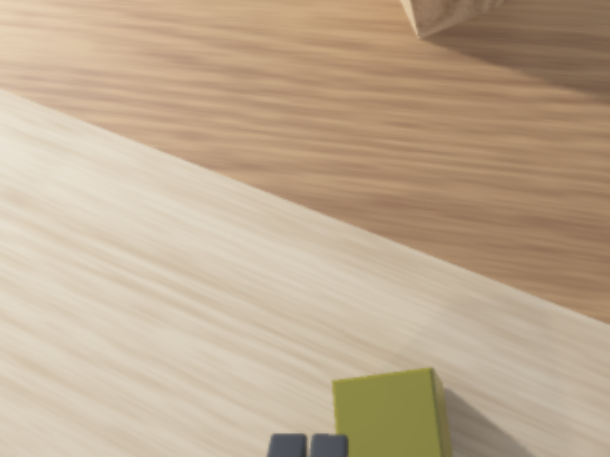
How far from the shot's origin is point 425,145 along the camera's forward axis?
0.264 meters

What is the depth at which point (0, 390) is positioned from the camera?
0.899 ft

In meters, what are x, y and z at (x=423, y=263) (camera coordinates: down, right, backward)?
(0.012, 0.039, -0.249)

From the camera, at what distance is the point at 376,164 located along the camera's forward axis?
26.6cm

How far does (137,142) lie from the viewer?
296mm

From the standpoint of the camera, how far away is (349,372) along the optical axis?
243mm

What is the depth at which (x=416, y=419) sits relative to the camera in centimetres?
20.2

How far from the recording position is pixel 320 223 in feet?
0.865

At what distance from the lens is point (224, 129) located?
288 mm

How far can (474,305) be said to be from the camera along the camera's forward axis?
0.786 feet
